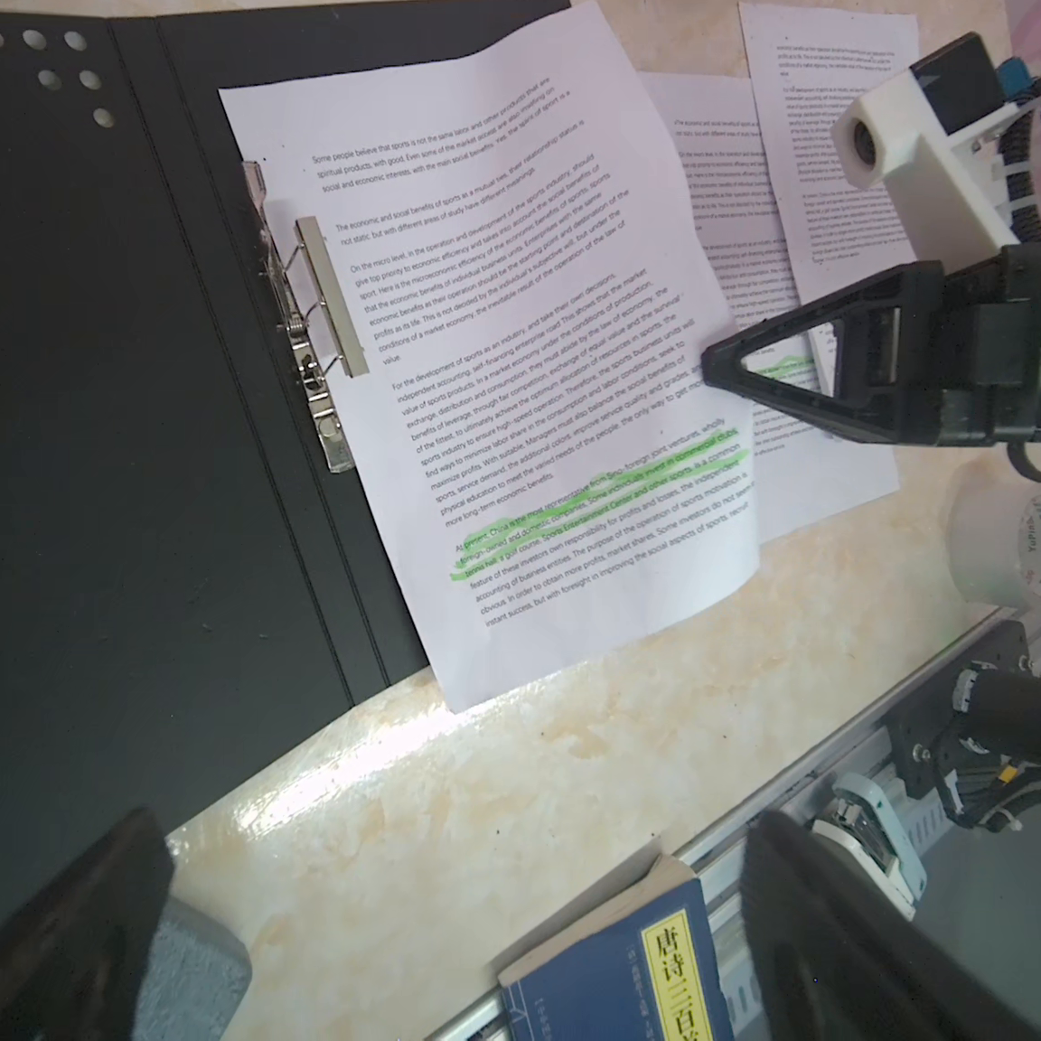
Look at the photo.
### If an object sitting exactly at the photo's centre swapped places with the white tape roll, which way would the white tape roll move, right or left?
Left

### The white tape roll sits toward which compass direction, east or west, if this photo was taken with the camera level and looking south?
West

